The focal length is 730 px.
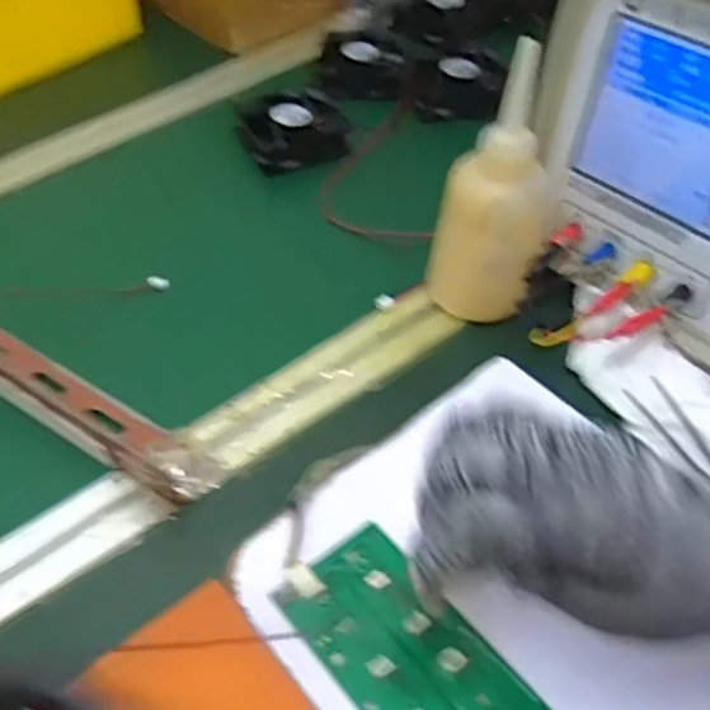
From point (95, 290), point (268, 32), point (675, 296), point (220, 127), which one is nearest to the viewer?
point (675, 296)

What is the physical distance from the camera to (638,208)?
1.444 feet

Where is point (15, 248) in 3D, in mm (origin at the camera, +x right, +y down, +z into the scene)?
(-263, -83, 541)

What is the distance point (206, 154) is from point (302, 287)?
0.141 m

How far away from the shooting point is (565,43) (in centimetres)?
42.0

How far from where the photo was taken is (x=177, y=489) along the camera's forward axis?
384 millimetres

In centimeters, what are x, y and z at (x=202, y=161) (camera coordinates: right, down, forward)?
(-12.8, -15.9, 60.1)

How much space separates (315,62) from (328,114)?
7.4cm

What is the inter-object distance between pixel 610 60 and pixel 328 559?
0.300m

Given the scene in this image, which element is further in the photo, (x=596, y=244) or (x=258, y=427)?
(x=596, y=244)

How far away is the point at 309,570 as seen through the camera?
0.341 m

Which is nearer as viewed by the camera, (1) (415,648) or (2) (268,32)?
(1) (415,648)

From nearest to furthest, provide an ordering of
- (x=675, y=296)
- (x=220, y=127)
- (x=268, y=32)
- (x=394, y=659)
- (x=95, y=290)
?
1. (x=394, y=659)
2. (x=675, y=296)
3. (x=95, y=290)
4. (x=220, y=127)
5. (x=268, y=32)

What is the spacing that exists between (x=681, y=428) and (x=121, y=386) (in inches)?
15.23

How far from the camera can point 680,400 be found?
42.6cm

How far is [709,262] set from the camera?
424mm

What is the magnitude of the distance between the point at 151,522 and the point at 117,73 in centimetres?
54.7

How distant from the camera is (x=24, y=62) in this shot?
68.3 cm

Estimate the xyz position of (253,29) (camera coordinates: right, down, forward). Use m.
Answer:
(-0.098, -0.304, 0.696)

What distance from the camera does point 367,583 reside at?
0.340 metres

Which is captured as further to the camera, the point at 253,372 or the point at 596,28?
the point at 253,372

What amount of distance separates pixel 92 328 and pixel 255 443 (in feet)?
0.683

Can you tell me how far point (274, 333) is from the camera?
1.918 ft
